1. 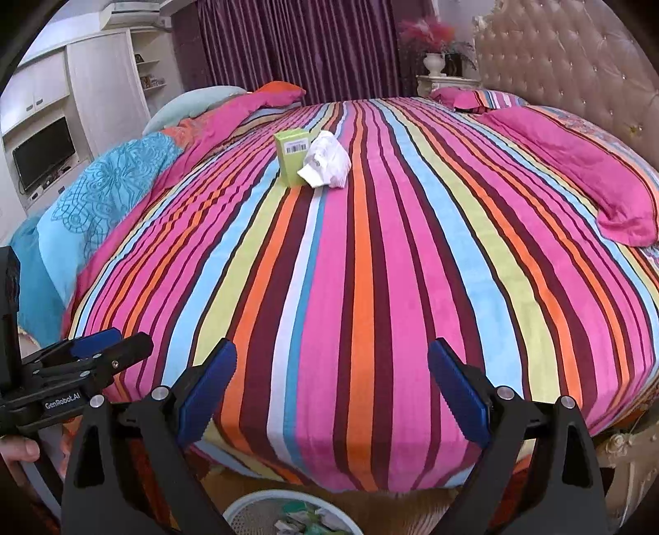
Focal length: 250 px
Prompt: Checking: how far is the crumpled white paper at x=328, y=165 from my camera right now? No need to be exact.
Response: About 31 centimeters

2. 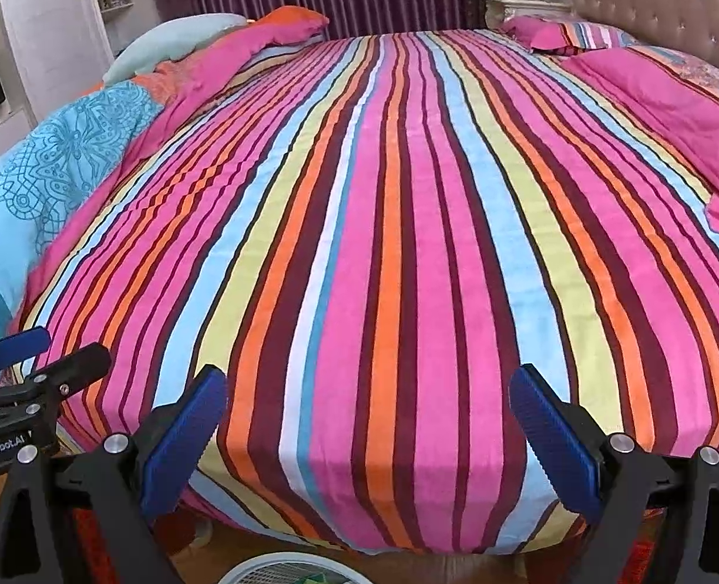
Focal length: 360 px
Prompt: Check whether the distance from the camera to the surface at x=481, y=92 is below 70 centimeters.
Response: Yep

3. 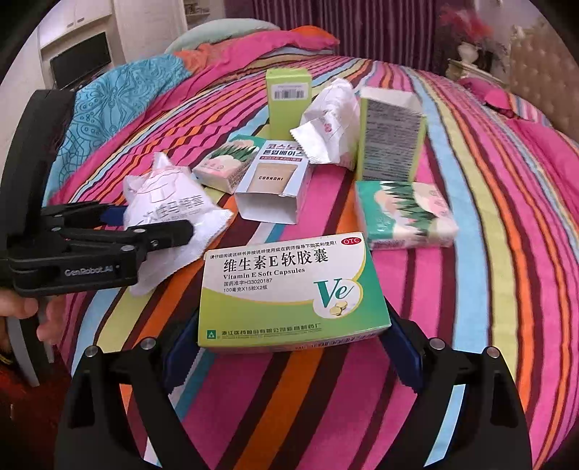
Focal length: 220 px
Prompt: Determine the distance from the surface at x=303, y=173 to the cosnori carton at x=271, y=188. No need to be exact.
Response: About 3 centimeters

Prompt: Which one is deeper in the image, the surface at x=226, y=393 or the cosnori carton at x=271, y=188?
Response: The cosnori carton at x=271, y=188

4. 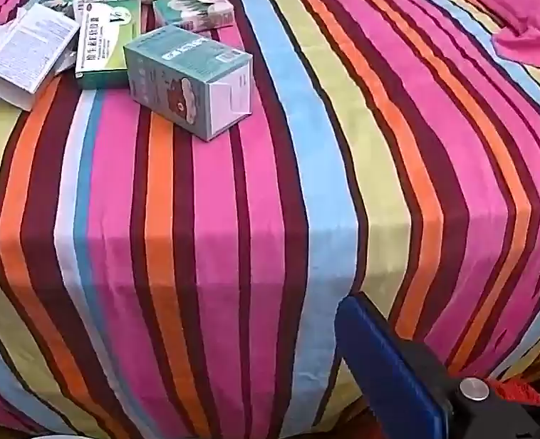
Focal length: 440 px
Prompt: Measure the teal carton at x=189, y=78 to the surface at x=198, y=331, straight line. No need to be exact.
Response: About 17 centimeters

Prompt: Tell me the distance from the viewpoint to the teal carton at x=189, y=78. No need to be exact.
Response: About 26 centimeters

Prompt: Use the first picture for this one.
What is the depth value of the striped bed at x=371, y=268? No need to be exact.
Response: About 23 centimeters

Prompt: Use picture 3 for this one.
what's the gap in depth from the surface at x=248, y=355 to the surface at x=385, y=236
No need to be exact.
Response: About 2 centimeters

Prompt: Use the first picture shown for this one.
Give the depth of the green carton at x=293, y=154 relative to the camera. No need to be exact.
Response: About 35 centimeters

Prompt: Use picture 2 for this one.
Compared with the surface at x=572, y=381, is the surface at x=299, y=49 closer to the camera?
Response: Nope

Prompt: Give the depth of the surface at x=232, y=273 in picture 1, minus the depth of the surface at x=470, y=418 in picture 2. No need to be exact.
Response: 6 centimeters

